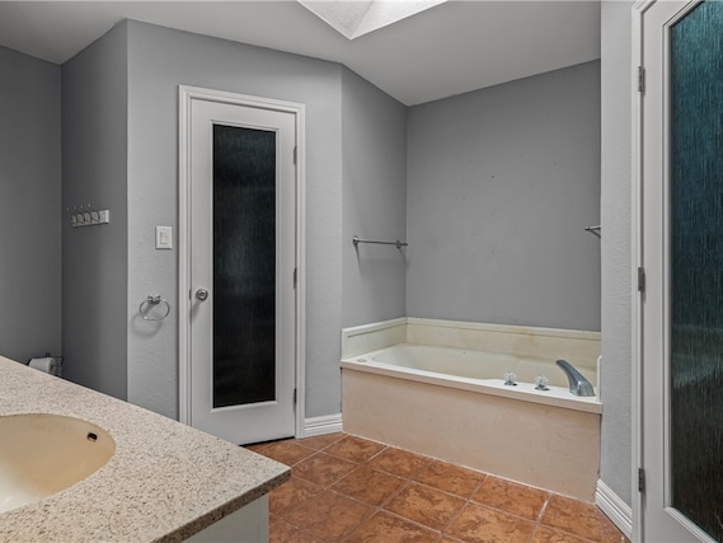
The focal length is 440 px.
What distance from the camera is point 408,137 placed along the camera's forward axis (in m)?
3.69

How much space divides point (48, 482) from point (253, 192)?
2.08 meters

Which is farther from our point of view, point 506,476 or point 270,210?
point 270,210

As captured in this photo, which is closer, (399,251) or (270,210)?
(270,210)

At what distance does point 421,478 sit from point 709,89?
199 centimetres

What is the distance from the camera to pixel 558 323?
3.00m

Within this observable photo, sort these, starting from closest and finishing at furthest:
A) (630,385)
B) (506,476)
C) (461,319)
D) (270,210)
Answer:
(630,385) → (506,476) → (270,210) → (461,319)

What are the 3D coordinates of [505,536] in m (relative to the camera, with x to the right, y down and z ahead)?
(0.57, 1.06, 1.79)

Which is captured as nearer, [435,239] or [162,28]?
[162,28]

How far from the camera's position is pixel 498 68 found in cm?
296

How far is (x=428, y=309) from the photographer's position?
141 inches

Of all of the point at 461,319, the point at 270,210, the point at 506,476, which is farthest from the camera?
the point at 461,319

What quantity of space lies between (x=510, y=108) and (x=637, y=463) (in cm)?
241

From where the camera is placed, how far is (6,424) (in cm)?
81

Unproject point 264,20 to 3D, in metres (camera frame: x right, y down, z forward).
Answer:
(-0.52, -1.34, 2.38)

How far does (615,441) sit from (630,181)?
107 cm

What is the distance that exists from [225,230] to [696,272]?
7.26 ft

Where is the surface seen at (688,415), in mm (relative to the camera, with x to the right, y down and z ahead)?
(1061, 467, 1457)

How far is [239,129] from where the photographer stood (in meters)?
2.63

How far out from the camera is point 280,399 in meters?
2.74

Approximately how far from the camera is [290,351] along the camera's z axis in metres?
2.77

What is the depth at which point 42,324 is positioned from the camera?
9.36ft

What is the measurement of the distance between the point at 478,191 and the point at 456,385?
5.16 feet
